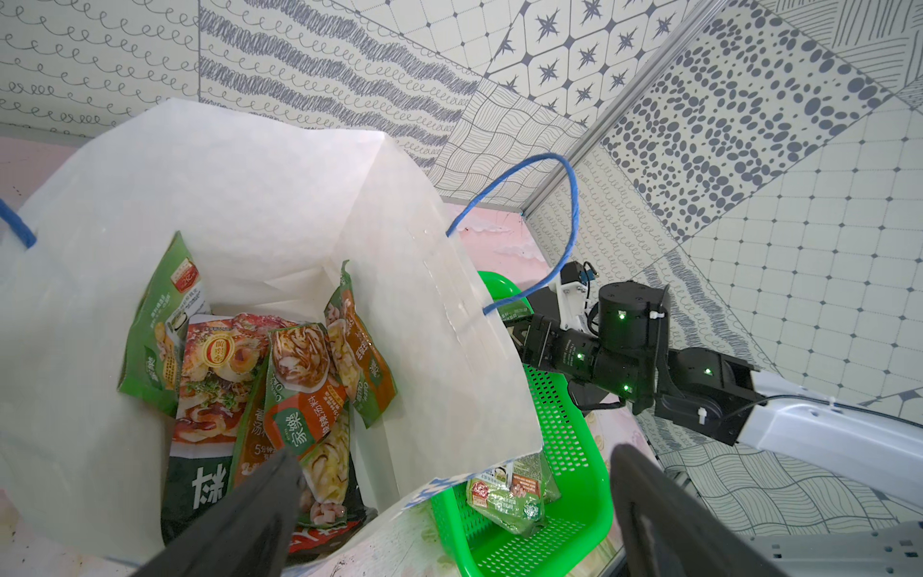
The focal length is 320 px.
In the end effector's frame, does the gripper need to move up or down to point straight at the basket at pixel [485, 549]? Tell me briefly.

Shift down.

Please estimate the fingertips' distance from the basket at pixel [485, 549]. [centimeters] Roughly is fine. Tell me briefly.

It measures 41 centimetres.

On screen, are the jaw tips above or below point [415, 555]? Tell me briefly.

The jaw tips appear above point [415, 555] in the 2D image.

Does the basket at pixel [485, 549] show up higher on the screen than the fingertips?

No.

